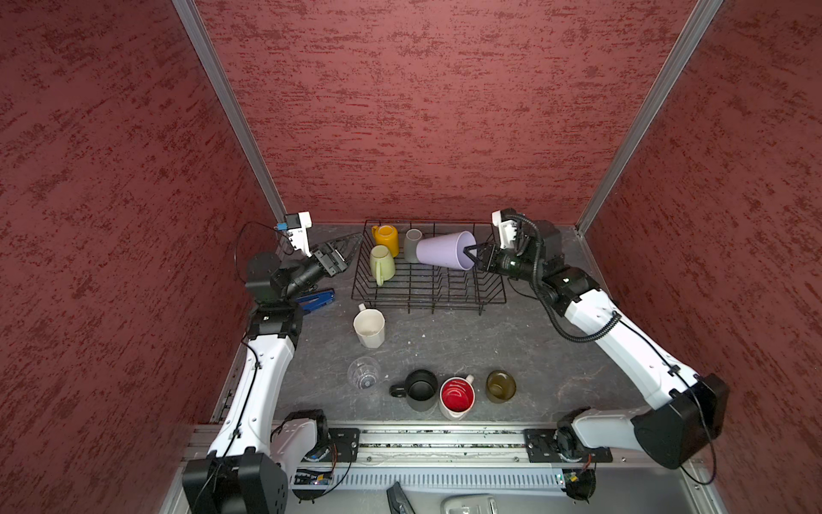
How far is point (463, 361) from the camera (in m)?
0.90
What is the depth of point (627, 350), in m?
0.46
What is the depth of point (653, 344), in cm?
45.8
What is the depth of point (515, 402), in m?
0.82
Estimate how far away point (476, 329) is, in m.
0.96
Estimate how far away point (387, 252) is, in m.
0.99
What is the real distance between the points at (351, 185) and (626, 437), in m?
1.01
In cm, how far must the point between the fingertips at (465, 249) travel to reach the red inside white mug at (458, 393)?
38.6
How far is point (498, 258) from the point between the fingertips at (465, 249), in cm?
10.6
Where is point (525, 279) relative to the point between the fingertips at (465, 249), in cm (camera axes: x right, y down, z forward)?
10.4, 6.3, -11.9
